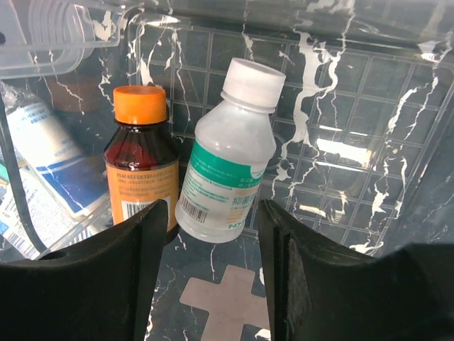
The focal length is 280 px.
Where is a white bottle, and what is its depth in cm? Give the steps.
Location: (234, 148)
Opposite edges: (196, 137), (266, 166)
Span in pixels = sqrt((266 - 196)^2 + (166 - 137)^2) = 76 px
Actual span ≈ 4.1 cm
Distance = focal length * actual span / span in pixels = 280 * 4.1 / 76 = 15.1 cm
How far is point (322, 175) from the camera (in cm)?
18.1
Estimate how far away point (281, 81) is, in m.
0.139
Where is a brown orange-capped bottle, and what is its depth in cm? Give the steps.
Location: (140, 154)
Opposite edges: (106, 164), (177, 164)
Span in pixels = 177 - 106 = 71 px
Actual span ≈ 4.0 cm
Distance = focal length * actual span / span in pixels = 280 * 4.0 / 71 = 15.8 cm
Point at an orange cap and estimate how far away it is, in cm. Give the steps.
Location: (139, 104)
Opposite edges: (114, 106), (165, 103)
Span in pixels = sqrt((165 - 114)^2 + (106 - 103)^2) = 51 px
Actual span ≈ 2.7 cm
Distance = focal length * actual span / span in pixels = 280 * 2.7 / 51 = 14.8 cm
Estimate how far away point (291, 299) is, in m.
0.081
